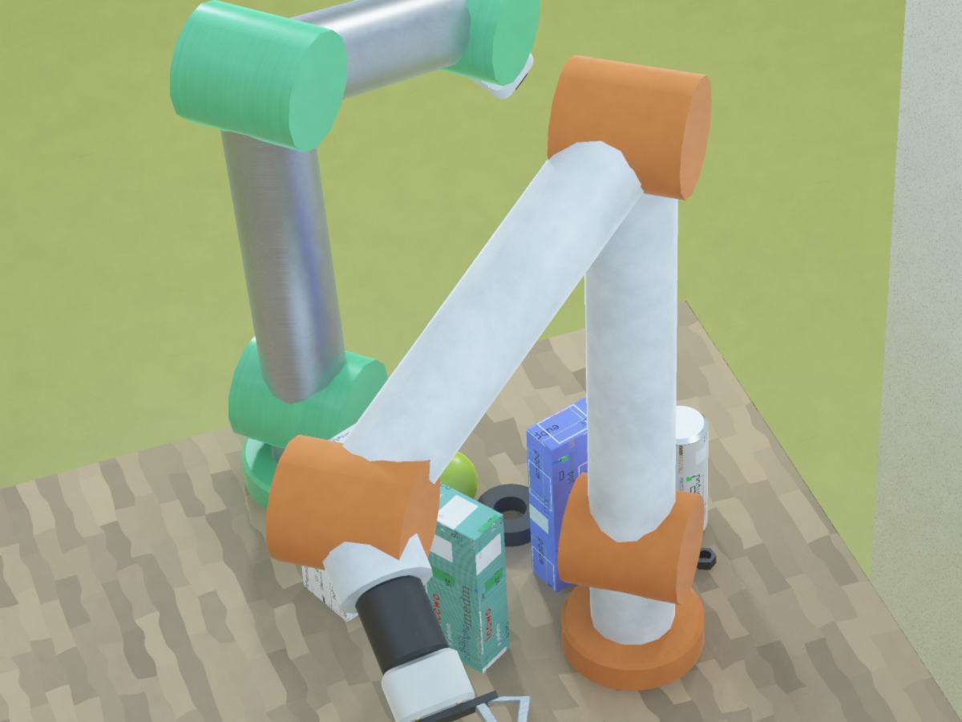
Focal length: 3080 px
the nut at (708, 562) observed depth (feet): 9.6
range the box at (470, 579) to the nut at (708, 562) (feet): 0.9
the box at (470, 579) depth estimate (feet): 9.0
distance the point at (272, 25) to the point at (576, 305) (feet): 6.1
